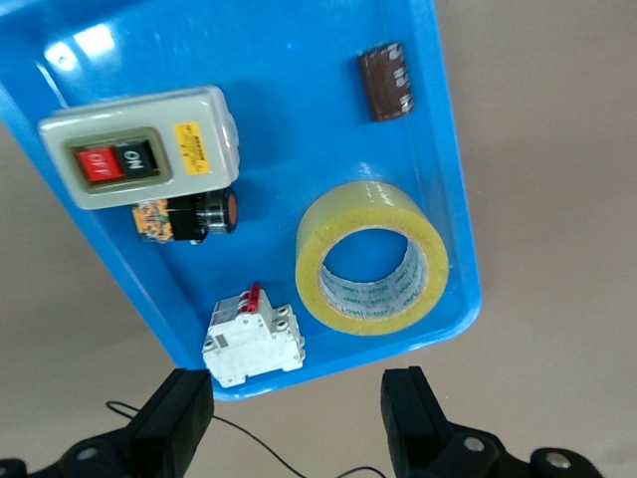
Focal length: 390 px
Nearer to camera: the point at 139,188, or the tape at 372,260?
the point at 139,188
As seen in the photo, which lies farther from the camera: the point at 606,435 or the point at 530,18?
the point at 606,435
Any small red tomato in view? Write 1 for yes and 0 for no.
0
I want to know how far the grey switch box at 138,147 is from the camera.
21.9 centimeters
